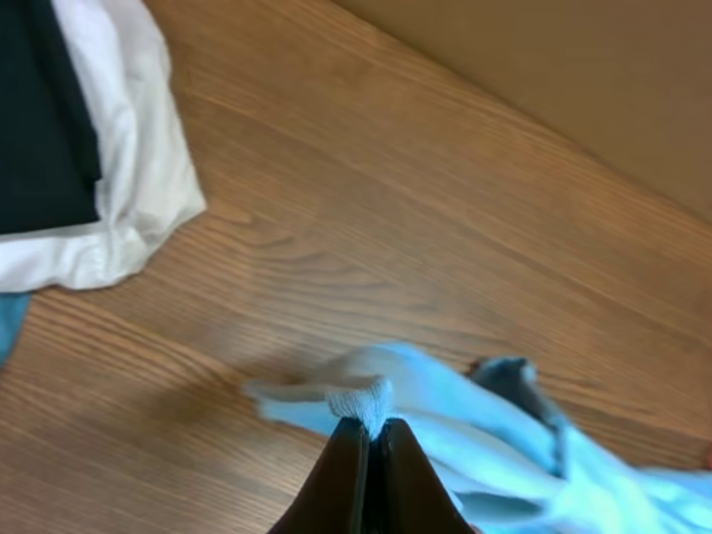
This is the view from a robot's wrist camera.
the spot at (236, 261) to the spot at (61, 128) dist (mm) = 162
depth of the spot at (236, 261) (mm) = 409
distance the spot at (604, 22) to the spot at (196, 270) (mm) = 407
